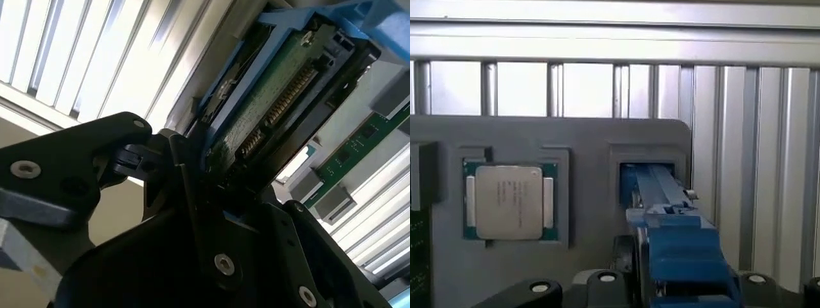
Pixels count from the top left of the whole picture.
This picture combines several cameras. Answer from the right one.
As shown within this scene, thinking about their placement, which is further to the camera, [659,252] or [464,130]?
[464,130]

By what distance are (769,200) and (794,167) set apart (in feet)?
0.08

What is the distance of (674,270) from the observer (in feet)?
0.35

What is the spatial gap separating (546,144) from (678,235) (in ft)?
0.44

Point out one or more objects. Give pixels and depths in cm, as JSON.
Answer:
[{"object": "green memory module", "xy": [413, 255], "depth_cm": 23.1}, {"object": "square processor chip", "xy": [509, 201], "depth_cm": 22.8}]

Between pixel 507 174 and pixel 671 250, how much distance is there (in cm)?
13.5

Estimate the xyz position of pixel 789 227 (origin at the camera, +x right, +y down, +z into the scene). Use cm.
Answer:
(10.8, 4.6, 25.1)

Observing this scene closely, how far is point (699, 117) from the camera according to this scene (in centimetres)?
24.4

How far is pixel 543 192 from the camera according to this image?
0.23 meters

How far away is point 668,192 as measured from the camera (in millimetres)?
166

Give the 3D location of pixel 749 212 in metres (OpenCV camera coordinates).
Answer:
(0.083, 0.036, 0.250)

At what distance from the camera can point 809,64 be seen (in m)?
0.24

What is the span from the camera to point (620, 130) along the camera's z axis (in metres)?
0.23

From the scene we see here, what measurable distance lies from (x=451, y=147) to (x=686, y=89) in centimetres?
14.2

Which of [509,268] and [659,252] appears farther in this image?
[509,268]

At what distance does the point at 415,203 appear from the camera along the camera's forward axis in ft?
0.72

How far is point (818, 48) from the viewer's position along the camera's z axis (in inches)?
9.48
